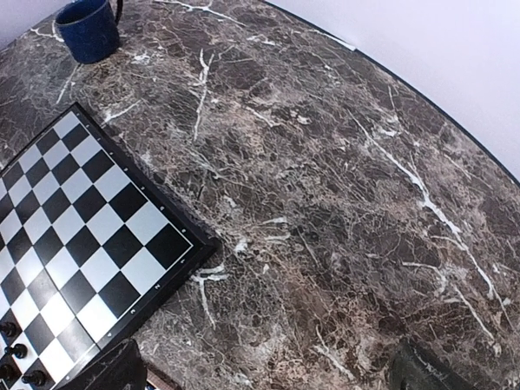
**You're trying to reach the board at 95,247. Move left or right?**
Left

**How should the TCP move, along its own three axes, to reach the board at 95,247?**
Left: 162 mm / down: 53 mm / forward: 146 mm

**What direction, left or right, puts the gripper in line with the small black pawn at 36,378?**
Left

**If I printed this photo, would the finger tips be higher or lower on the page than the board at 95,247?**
Lower

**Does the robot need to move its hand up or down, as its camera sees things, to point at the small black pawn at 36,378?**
Down

